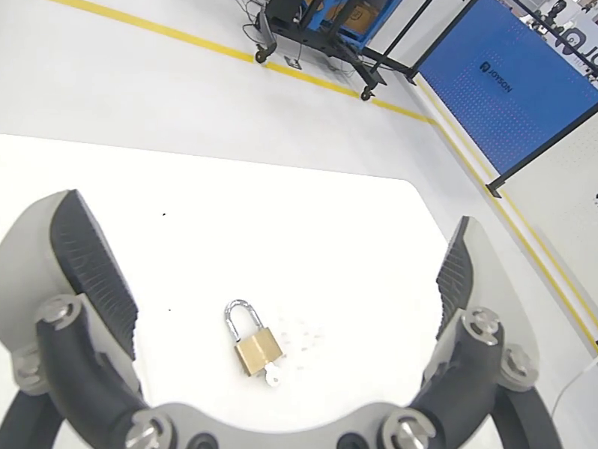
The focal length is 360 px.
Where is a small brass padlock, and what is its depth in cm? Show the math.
Position in the image: (258, 350)
Opposite edges: (233, 300), (275, 385)
Size in pixels = √((275 - 233)² + (385 - 300)²) = 95 px
Real size ≈ 9.7 cm
Depth = focal length · real size / size in pixels = 360 · 9.7 / 95 = 36.8 cm
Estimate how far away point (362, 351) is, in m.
0.450
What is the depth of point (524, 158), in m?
2.912
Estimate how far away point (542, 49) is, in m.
2.825
